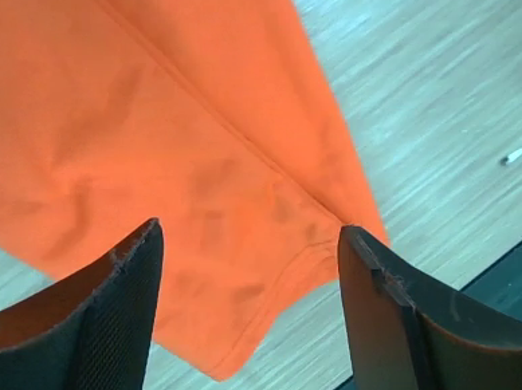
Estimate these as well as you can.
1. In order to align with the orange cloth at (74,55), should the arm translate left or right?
Left
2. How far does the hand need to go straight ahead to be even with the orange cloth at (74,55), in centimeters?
9.6 centimeters
